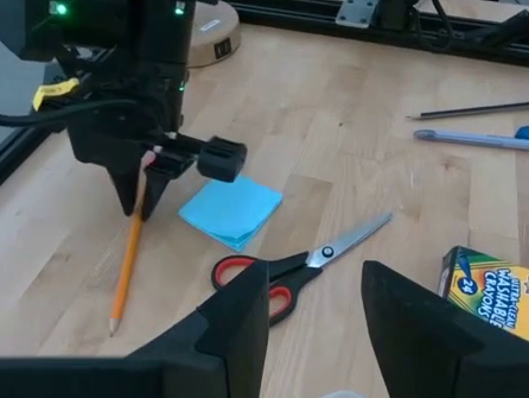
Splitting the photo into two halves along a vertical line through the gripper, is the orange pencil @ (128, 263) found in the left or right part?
Left.
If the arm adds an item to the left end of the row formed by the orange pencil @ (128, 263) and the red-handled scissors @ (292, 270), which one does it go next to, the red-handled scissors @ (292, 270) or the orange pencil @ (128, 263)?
The orange pencil.
